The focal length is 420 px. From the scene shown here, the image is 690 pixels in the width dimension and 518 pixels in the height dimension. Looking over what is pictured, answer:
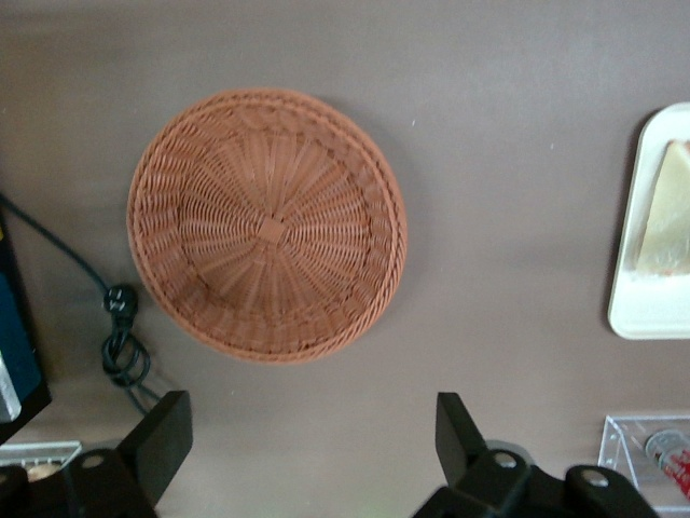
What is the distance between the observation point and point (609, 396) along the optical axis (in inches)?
21.36

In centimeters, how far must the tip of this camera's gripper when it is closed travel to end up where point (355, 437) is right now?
45.6

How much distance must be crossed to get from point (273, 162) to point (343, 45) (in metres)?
0.138

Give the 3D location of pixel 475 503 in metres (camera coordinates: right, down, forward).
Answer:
(0.026, 0.048, 0.083)

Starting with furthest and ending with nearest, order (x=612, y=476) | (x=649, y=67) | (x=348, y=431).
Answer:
(x=348, y=431)
(x=649, y=67)
(x=612, y=476)

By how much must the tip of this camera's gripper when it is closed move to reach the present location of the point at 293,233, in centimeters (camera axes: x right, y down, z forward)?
(-4.9, -8.7, 30.7)

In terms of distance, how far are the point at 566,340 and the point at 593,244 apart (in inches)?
4.92

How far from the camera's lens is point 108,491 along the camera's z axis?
0.091 m

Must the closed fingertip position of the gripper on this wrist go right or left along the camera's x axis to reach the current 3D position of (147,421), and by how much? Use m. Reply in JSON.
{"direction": "left", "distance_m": 0.048}

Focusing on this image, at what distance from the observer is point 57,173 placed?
475mm

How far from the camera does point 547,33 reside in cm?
41.2

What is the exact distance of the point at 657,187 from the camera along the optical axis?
44.8 centimetres

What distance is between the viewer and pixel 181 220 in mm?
475

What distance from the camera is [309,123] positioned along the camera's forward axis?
40.7 cm

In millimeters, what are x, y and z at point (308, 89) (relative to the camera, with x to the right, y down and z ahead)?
(-41, -183, 436)

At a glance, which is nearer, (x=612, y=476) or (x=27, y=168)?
(x=612, y=476)

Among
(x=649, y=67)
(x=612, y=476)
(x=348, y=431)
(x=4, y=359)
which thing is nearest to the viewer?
(x=612, y=476)

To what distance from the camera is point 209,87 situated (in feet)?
1.442

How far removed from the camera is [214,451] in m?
0.596

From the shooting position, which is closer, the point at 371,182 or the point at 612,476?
the point at 612,476

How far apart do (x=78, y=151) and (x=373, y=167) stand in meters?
0.336

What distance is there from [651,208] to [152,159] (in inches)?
20.86

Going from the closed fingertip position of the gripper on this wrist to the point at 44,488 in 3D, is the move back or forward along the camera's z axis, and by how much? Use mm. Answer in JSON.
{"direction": "back", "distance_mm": 62}

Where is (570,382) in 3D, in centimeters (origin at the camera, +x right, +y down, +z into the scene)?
(28.8, 15.2, 53.8)

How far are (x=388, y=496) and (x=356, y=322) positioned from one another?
0.321 meters

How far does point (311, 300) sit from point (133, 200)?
0.219 m

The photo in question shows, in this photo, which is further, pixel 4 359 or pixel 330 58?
pixel 4 359
